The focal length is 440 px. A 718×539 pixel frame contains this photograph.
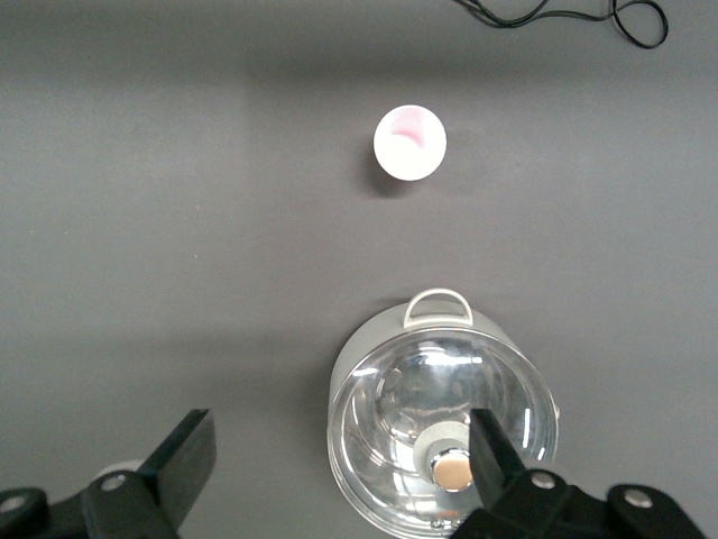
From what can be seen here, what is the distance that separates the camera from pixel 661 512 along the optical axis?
0.090m

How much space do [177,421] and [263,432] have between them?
11.5 cm

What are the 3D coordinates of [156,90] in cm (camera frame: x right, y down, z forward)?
(-24.9, -21.9, 52.1)

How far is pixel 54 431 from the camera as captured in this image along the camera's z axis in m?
0.577

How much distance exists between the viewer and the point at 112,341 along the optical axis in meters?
0.563

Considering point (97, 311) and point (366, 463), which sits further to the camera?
point (97, 311)

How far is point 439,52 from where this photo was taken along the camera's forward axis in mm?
523

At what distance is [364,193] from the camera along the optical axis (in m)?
0.543

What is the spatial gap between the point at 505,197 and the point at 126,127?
477 mm

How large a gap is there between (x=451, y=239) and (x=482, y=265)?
0.175 ft

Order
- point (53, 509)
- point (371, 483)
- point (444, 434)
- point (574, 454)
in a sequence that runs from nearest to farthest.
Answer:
point (53, 509) → point (444, 434) → point (371, 483) → point (574, 454)

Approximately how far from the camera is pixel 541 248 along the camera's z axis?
1.828ft

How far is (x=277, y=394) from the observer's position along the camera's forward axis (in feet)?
1.894

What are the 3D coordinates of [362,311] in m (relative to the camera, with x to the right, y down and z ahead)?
(0.001, 0.052, 0.564)

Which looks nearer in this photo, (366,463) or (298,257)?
(366,463)

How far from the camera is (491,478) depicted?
0.120 m

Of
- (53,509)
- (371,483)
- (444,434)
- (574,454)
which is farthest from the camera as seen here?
(574,454)

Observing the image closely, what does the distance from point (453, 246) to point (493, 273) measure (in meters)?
0.063

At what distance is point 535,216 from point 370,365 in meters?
0.289

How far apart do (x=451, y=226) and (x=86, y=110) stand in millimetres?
470

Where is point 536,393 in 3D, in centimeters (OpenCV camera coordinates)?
(18.2, 12.8, 45.1)

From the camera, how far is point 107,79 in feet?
1.700

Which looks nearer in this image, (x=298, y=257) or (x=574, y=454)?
(x=298, y=257)
